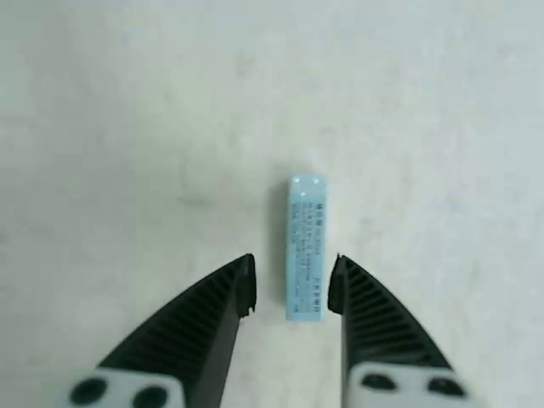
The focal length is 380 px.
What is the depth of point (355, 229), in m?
0.172
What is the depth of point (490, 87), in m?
0.171
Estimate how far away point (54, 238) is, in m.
0.172
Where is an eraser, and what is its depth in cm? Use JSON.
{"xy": [307, 212], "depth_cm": 15.5}
